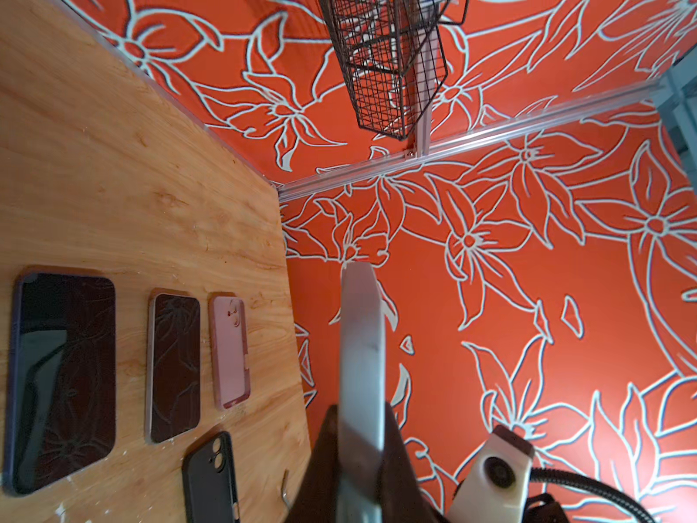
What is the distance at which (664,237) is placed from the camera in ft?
2.050

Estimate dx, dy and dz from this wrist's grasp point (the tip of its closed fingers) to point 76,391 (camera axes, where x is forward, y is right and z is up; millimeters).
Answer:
(153, -225, -52)

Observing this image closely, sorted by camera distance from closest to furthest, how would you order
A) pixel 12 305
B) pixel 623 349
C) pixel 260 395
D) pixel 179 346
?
pixel 12 305 < pixel 179 346 < pixel 260 395 < pixel 623 349

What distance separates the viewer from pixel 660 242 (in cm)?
62.6

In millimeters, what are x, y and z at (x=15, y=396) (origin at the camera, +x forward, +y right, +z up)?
(214, -236, -89)

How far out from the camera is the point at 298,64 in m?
0.455

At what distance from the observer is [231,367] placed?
0.452 meters

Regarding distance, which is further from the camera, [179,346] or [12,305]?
[179,346]

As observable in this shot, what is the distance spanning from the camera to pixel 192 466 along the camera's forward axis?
13.62 inches

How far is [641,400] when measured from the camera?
23.63 inches

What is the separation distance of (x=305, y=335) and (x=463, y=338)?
1.293 feet

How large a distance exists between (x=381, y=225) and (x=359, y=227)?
5.9cm

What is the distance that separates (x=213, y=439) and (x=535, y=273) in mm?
697

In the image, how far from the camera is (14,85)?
0.248 m

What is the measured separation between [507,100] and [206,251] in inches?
26.63

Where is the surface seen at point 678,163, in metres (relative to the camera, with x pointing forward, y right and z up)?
(0.637, 0.740, 0.206)

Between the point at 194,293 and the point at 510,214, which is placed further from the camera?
the point at 510,214

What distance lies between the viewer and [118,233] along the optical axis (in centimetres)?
31.7

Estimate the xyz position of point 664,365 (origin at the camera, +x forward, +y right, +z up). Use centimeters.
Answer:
(59.7, 64.9, -20.0)

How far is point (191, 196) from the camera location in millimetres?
439

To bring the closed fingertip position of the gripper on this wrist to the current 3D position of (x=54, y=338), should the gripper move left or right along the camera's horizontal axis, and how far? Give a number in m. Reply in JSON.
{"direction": "left", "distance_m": 0.236}

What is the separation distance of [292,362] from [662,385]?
767mm

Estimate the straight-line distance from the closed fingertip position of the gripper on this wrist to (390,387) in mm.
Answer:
673

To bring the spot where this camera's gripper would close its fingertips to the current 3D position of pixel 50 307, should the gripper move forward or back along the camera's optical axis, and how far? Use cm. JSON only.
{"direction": "forward", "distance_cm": 14.6}

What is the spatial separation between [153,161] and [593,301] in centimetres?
86.0

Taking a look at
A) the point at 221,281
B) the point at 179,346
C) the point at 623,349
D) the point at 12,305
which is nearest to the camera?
the point at 12,305

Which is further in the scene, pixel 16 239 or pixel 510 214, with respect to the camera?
pixel 510 214
